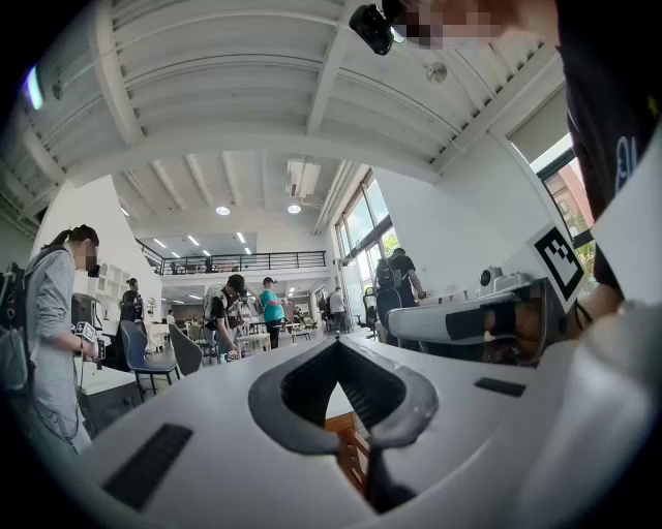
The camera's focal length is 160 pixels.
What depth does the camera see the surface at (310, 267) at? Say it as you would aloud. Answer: Six hundred seventy-five centimetres
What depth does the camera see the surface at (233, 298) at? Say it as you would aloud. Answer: One hundred fifty-five centimetres
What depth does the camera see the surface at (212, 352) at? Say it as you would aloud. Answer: Two hundred sixty centimetres
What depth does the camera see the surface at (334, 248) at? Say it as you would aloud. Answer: Six hundred twenty-seven centimetres
